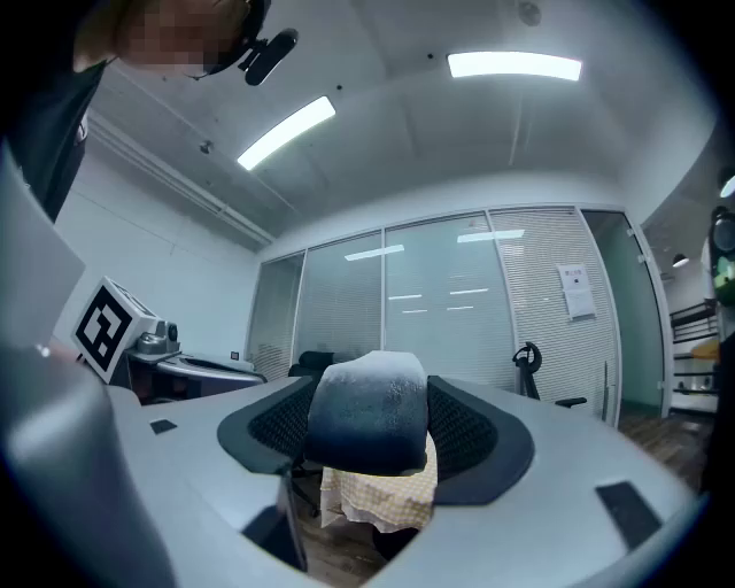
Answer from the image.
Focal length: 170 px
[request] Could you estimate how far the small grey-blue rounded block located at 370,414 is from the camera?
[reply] ~8.1 centimeters
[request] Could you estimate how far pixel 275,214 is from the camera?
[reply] ~291.3 centimeters
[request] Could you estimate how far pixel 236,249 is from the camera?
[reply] ~243.1 centimeters
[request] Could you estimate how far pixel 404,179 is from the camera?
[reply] ~195.7 centimeters
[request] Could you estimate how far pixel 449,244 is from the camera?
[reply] ~152.1 centimeters
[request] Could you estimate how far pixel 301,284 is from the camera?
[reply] ~208.2 centimeters
